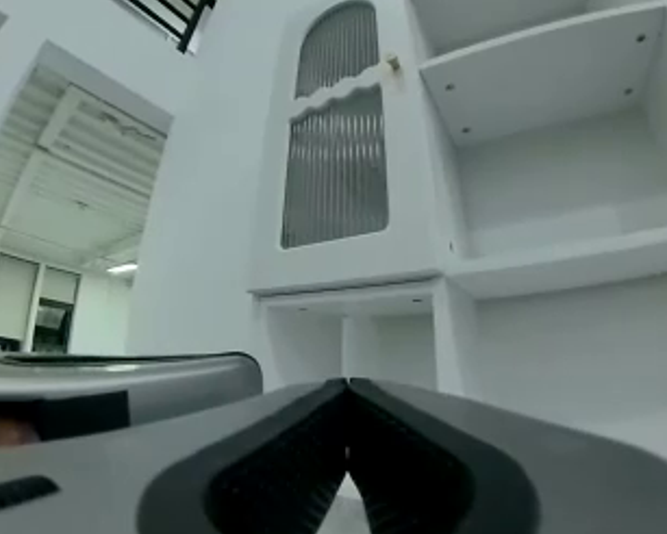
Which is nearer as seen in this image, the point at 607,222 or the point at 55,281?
the point at 607,222

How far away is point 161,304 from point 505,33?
4.624 feet

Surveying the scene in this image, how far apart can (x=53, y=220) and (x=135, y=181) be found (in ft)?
6.31

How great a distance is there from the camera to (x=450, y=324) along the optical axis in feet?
1.19

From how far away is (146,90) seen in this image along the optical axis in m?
1.49

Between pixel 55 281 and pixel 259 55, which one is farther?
pixel 55 281

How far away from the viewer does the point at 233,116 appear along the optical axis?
4.005ft

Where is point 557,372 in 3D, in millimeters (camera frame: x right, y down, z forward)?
(358, 180, 465)

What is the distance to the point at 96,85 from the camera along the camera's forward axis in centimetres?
135.0

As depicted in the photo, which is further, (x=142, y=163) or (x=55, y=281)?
(x=55, y=281)

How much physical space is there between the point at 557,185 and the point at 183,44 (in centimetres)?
243.1

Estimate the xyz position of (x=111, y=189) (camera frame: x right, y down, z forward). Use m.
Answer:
(-2.185, -0.704, 2.840)

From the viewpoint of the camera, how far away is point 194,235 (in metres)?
1.16

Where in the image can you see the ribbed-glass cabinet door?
(340,137)

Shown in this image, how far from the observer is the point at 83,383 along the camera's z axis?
6.8 centimetres

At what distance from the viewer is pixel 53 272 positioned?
16.934 ft

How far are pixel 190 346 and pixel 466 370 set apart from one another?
895 mm

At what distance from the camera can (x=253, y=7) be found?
1.49 metres
